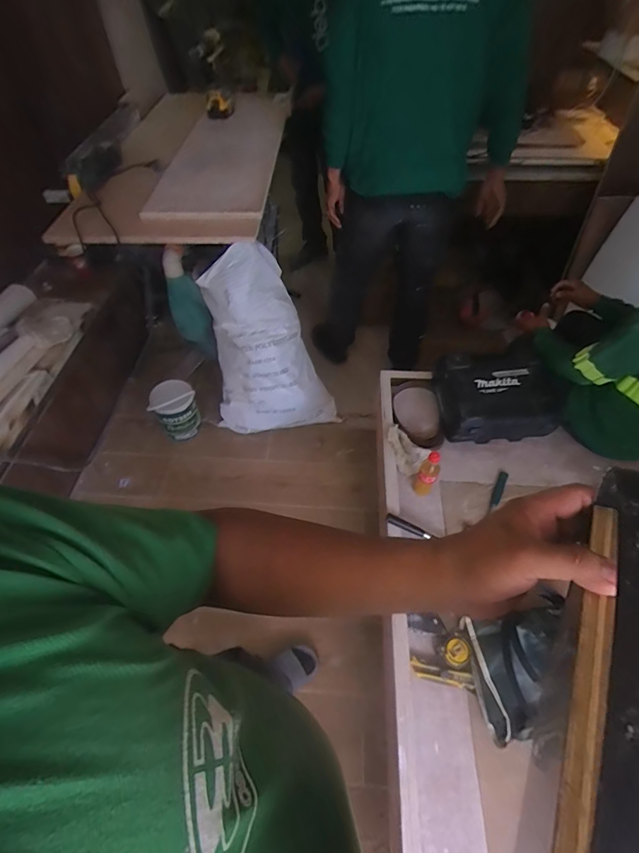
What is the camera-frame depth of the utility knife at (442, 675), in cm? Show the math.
Opposite edges: (410, 664), (473, 682)
Real size across the view ≈ 15.0 cm
Size in the image = √((473 − 410)² + (682 − 664)²) = 66 px
Focal length ≈ 410 px
Distance = focal length × real size ÷ size in the image = 410 × 15.0 ÷ 66 = 93.2 cm
